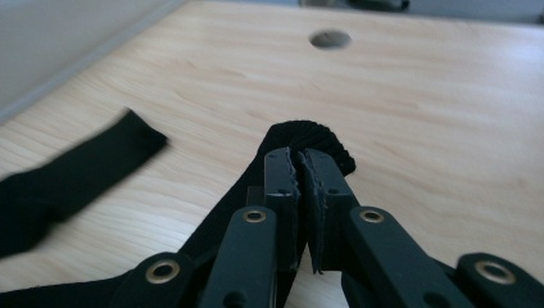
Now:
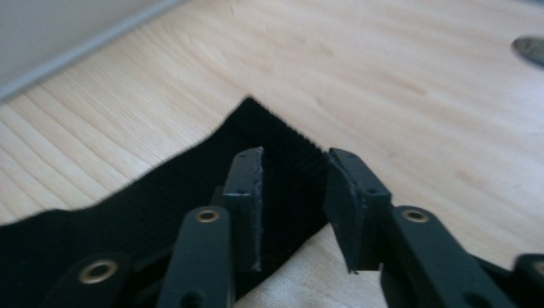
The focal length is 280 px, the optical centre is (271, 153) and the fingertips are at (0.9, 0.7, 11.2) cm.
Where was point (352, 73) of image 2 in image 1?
[203, 74]
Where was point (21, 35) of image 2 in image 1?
out of view
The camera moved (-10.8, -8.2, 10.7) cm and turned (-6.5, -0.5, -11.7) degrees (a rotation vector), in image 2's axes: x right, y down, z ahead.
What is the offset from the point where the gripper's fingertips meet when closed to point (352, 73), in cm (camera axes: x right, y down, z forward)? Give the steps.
In image 1: (203, 74)
Lens distortion: small
Without the rotation = (203, 74) rotated by (6.5, 0.5, 11.7) degrees = (224, 26)
Parallax in x = 224 − 352 = -128 px
Pixels from centre = 224 − 271 = -47 px
Depth = (focal length × move right − pixels from centre × move ahead) ÷ parallax = (280 × (-10.8) − (-47) × 10.7) ÷ (-128) = (-3024 − (-502.9)) ÷ (-128) = -2521.1 ÷ (-128) = 19.7 cm
Right of the camera = (x − centre x) × depth ÷ focal length = (352 − 271) × 19.7 ÷ 280 = 5.7 cm
Down from the camera = (y − centre y) × depth ÷ focal length = (73 − 153) × 19.7 ÷ 280 = -5.6 cm
From the fingertips = (right, down, depth) − fingertips = (5.7, -5.6, 19.7) − (0.9, 0.7, 11.2) = (4.8, -6.3, 8.5) cm
Would closing now pinch that exact spot? no
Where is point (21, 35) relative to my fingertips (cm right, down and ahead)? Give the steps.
In image 1: out of view, so can't triangulate
Estimated depth ≈ 17.1 cm
Right of the camera ≈ -15.4 cm
Down from the camera ≈ -7.3 cm
From the fingertips = (right, down, depth) − fingertips = (-15.4, -7.3, 17.1) − (0.9, 0.7, 11.2) = (-16.3, -8.0, 5.9) cm
Would closing now pinch that exact spot? no
